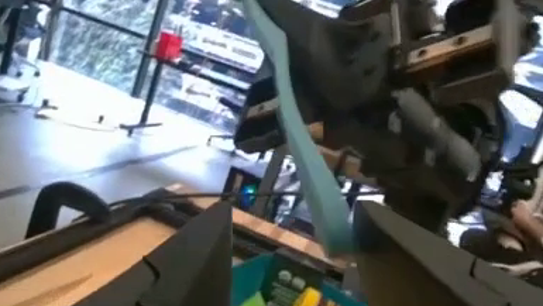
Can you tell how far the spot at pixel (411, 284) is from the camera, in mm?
78 mm
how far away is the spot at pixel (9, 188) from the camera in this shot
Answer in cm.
254.7 cm
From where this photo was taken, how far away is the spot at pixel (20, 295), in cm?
41.5 cm
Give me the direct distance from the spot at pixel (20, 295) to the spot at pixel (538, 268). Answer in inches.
81.6 in
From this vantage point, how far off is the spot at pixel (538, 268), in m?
1.948 m
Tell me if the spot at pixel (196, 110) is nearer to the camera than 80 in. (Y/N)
N
